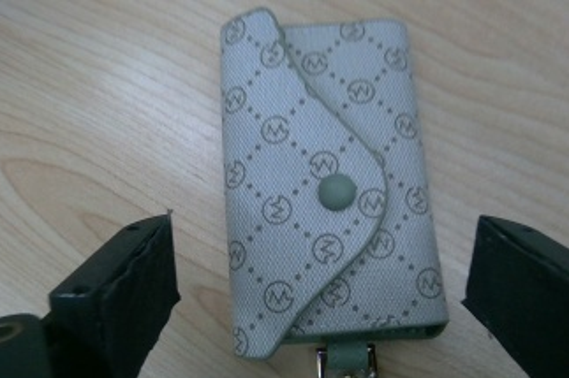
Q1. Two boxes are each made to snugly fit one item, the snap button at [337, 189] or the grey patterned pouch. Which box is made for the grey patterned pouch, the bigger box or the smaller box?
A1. the bigger box

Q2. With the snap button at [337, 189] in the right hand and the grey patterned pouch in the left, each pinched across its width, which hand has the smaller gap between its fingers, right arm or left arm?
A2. right arm

